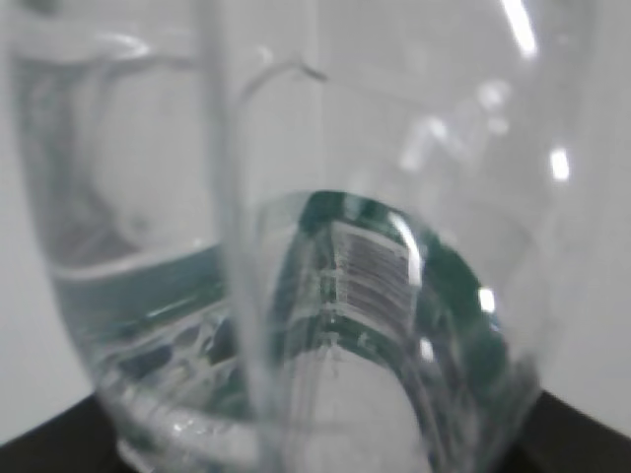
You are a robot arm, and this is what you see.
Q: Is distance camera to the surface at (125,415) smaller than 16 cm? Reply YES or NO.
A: YES
